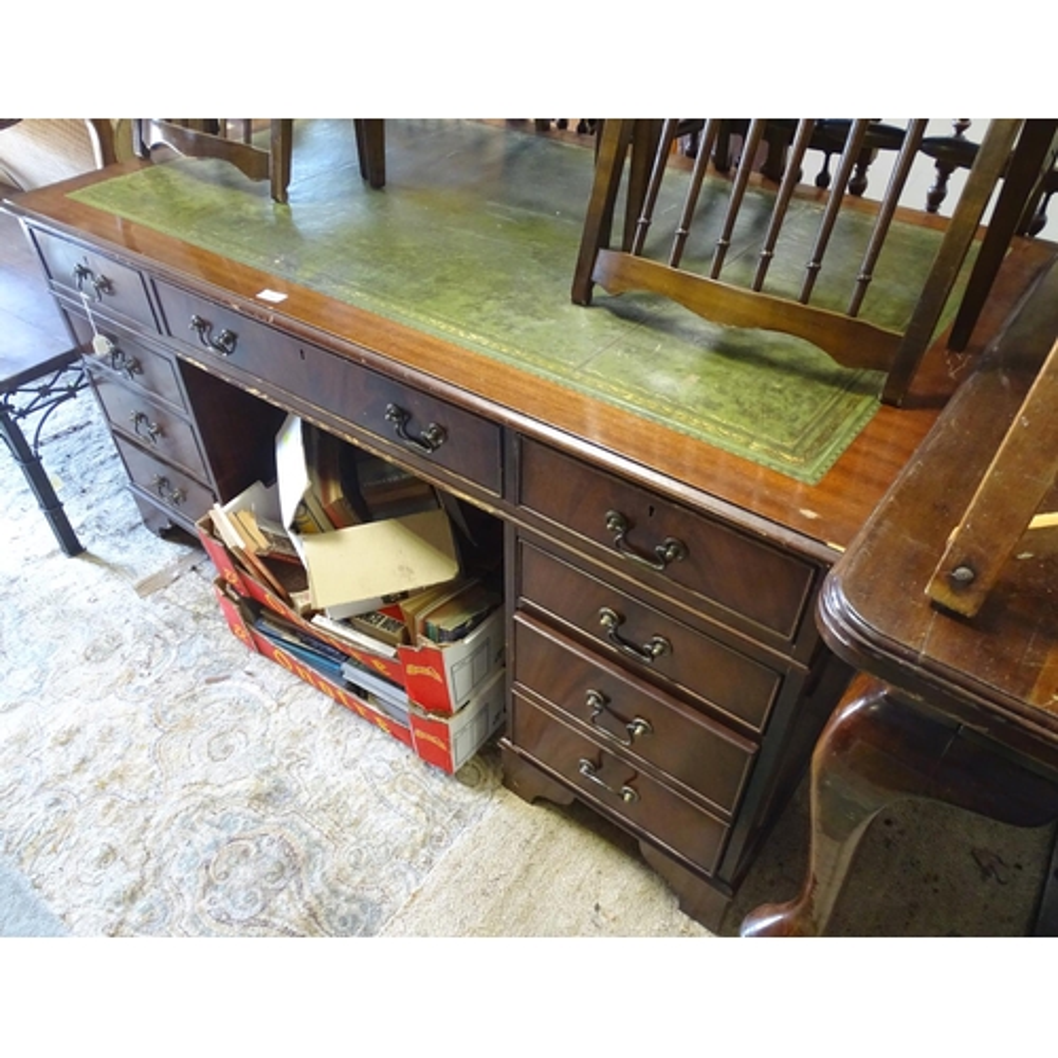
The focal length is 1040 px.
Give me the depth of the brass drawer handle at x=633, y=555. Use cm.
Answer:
approx. 129 cm
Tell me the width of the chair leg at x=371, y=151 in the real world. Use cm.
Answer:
approx. 5 cm
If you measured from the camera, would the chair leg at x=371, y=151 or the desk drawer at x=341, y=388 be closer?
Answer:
the desk drawer
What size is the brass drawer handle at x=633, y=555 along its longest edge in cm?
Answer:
approx. 10 cm
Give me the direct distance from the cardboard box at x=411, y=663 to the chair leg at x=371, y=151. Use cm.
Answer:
approx. 86 cm
